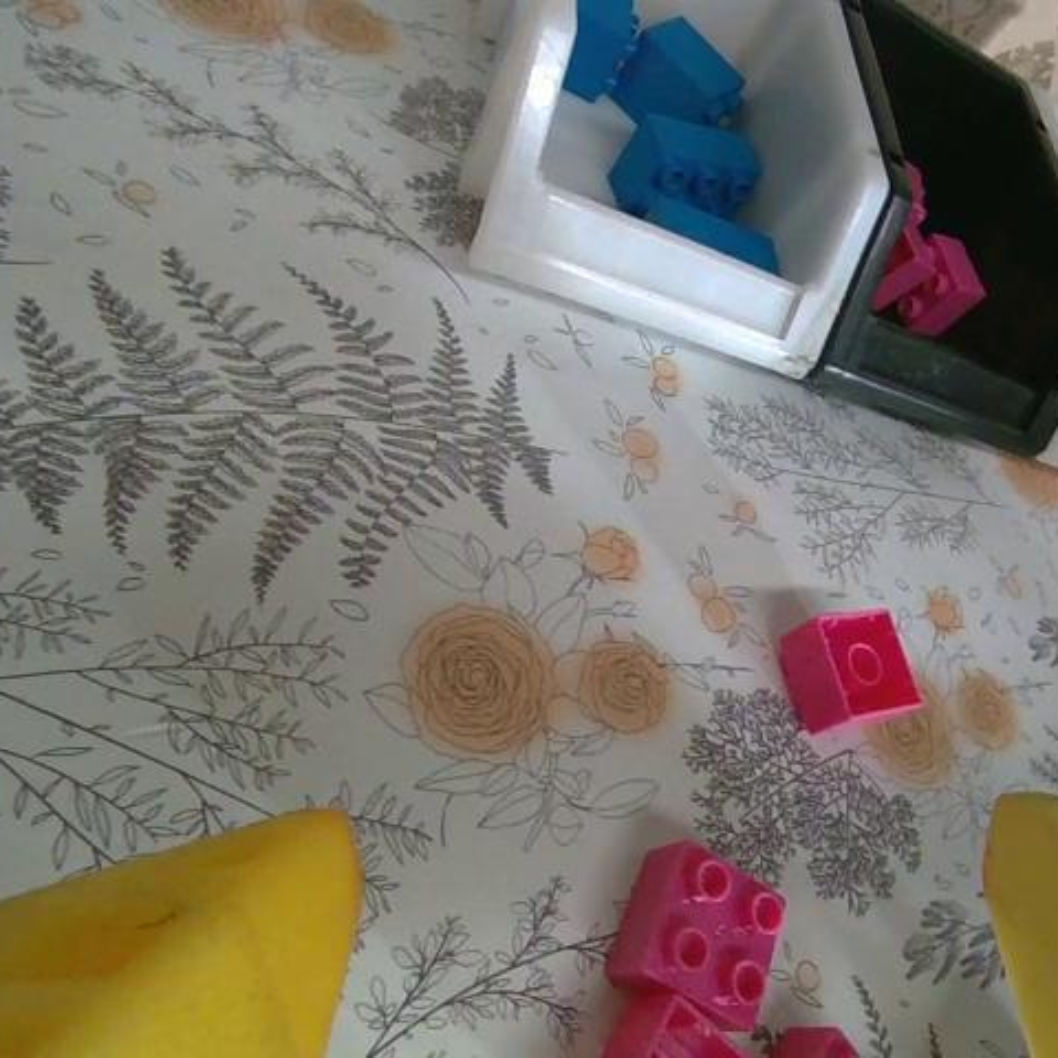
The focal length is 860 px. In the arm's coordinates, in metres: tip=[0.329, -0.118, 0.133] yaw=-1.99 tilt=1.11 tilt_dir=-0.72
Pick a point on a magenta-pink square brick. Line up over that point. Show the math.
Magenta-pink square brick: at (699, 931)
Going straight down, the gripper lands at: (392, 961)
Error right in the image ≈ 0.061 m
Error up in the image ≈ 0.008 m
Image right, in the arm's axes = (cos(yaw), sin(yaw)) = (cos(-1.99), sin(-1.99)) = (-0.407, -0.913)
Image up, in the arm's axes = (-sin(yaw), cos(yaw)) = (0.913, -0.407)
Move = error right × image right + error up × image up = 0.061 × (-0.407, -0.913) + 0.008 × (0.913, -0.407) = (-0.018, -0.059) m
New position = tip + move = (0.329, -0.118) + (-0.018, -0.059) = (0.311, -0.177) m
Distance to move = √((-0.018)² + (-0.059)²) = 0.062 m
Already lined up (within 0.02 m)? 0.062 ≥ 0.02, so no
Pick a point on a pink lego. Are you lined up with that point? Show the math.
Pink lego: at (660, 1026)
Going straight down, the gripper lands at: (392, 961)
Error right in the image ≈ 0.051 m
Error up in the image ≈ -0.011 m
Image right, in the arm's axes = (cos(yaw), sin(yaw)) = (cos(-1.99), sin(-1.99)) = (-0.407, -0.913)
Image up, in the arm's axes = (-sin(yaw), cos(yaw)) = (0.913, -0.407)
Move = error right × image right + error up × image up = 0.051 × (-0.407, -0.913) + (-0.011) × (0.913, -0.407) = (-0.031, -0.042) m
New position = tip + move = (0.329, -0.118) + (-0.031, -0.042) = (0.298, -0.160) m
Distance to move = √((-0.031)² + (-0.042)²) = 0.052 m
Lined up (within 0.02 m)? 0.052 ≥ 0.02, so no
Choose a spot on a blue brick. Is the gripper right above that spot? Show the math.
Blue brick: at (675, 76)
Going straight down, the gripper lands at: (392, 961)
Error right in the image ≈ 0.050 m
Error up in the image ≈ 0.312 m
Image right, in the arm's axes = (cos(yaw), sin(yaw)) = (cos(-1.99), sin(-1.99)) = (-0.407, -0.913)
Image up, in the arm's axes = (-sin(yaw), cos(yaw)) = (0.913, -0.407)
Move = error right × image right + error up × image up = 0.050 × (-0.407, -0.913) + 0.312 × (0.913, -0.407) = (0.265, -0.173) m
New position = tip + move = (0.329, -0.118) + (0.265, -0.173) = (0.594, -0.291) m
Distance to move = √(0.265² + (-0.173)²) = 0.316 m
Lined up (within 0.02 m)? 0.316 ≥ 0.02, so no
